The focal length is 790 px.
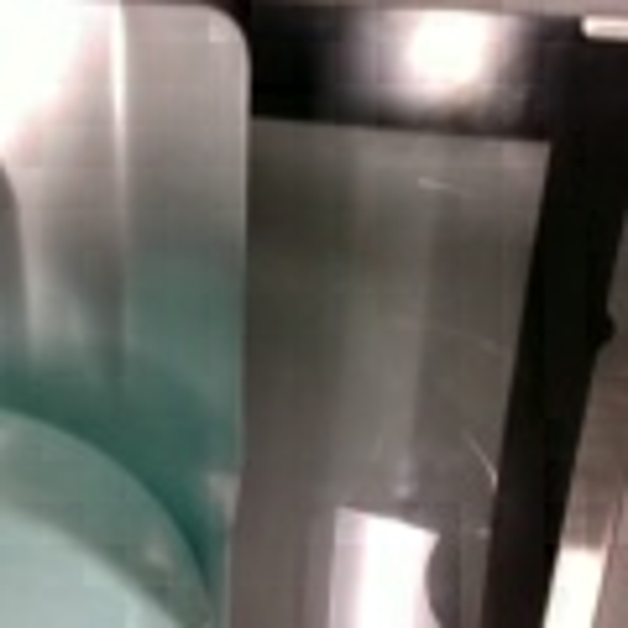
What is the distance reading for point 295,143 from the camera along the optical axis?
7.25 inches

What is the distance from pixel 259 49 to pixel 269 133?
0.060 ft

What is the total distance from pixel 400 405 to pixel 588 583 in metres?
0.069

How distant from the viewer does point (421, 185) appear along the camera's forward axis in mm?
183

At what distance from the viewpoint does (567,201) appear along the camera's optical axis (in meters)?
0.178

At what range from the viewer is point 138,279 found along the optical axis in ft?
0.530

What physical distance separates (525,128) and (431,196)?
0.083 ft

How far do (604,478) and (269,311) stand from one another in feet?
0.307

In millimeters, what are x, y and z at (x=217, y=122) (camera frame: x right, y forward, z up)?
(-24, 155, 42)

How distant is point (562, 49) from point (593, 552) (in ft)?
0.404

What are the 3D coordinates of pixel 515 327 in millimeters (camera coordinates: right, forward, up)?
(42, 190, 3)

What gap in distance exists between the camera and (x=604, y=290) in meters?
0.183

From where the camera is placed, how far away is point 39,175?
0.516 ft

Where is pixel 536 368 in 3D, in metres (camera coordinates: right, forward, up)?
(0.048, 0.192, -0.007)

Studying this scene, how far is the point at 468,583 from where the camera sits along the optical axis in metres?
0.212

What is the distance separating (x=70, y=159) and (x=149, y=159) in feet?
0.050

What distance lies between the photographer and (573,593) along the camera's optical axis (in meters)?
0.210

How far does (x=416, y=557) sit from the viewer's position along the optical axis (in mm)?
212
